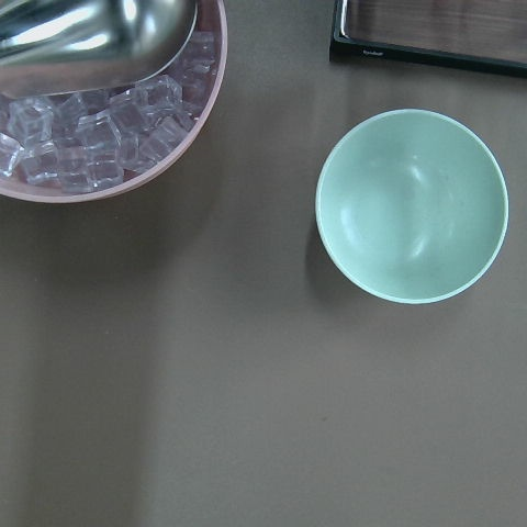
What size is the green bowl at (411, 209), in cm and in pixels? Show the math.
Actual size: about 13.4 cm
Edges: (412, 110), (412, 303)
Size in the image = 303 - 110 = 193 px
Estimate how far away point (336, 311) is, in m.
0.396
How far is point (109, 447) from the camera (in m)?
0.379
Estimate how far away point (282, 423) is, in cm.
38.8
